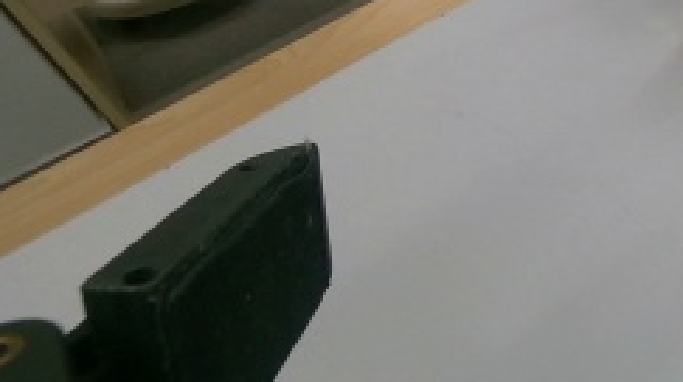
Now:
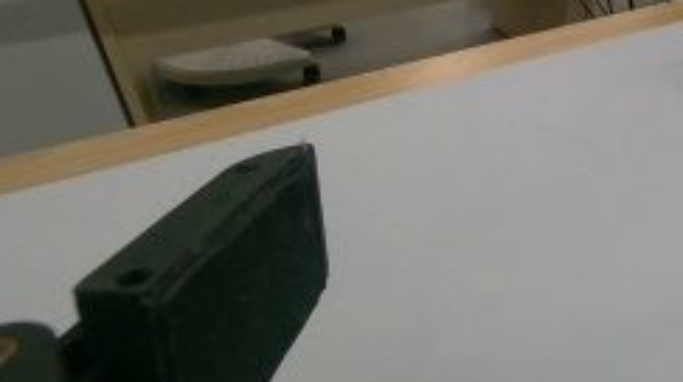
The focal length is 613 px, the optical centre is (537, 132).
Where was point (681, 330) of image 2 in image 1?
[606, 364]
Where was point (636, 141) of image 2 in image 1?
[558, 117]
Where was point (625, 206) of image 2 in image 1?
[548, 210]
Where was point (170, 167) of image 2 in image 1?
[80, 234]
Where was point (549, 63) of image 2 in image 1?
[463, 16]
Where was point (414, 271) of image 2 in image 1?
[342, 331]
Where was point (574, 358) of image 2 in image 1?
out of view
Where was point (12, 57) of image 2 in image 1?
out of view
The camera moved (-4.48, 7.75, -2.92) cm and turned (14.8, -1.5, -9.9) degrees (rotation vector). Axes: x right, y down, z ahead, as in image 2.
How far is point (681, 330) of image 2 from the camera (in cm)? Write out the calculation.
Same point in image 1: (606, 364)
Lens distortion: small
With the camera's turn undone = (606, 364) rotated by (-14.8, 1.5, 9.9) degrees = (572, 582)
Disparity in y = 582 - 330 = 252 px
Pixels from centre = 582 - 132 = 450 px
Depth = (focal length · move down - pixels from centre · move ahead) / disparity = (613 · 7.75 - 450 · (-2.92)) / 252 = (4750.75 - (-1314)) / 252 = 6064.75 / 252 = 24.1 cm
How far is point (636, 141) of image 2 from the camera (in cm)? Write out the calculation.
Same point in image 1: (558, 117)
Lens distortion: small
With the camera's turn undone = (558, 117) rotated by (-14.8, 1.5, 9.9) degrees = (563, 283)
Disparity in y = 283 - 141 = 142 px
Pixels from centre = 283 - 132 = 151 px
Depth = (focal length · move down - pixels from centre · move ahead) / disparity = (613 · 7.75 - 151 · (-2.92)) / 142 = (4750.75 - (-440.92)) / 142 = 5191.67 / 142 = 36.6 cm
